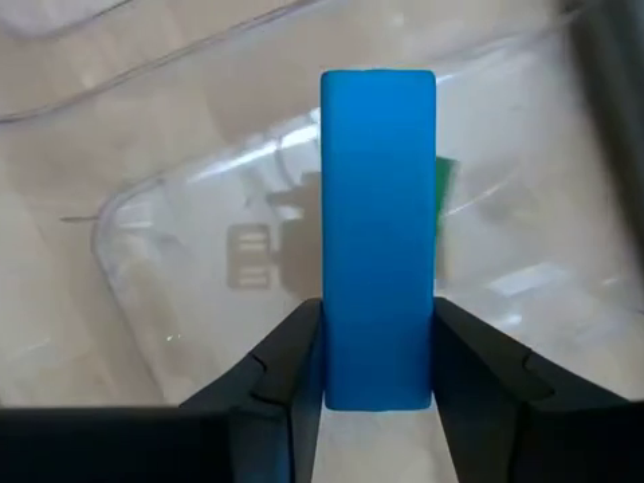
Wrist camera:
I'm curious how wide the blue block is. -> around 0.9 inches
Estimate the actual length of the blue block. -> around 2.8 inches
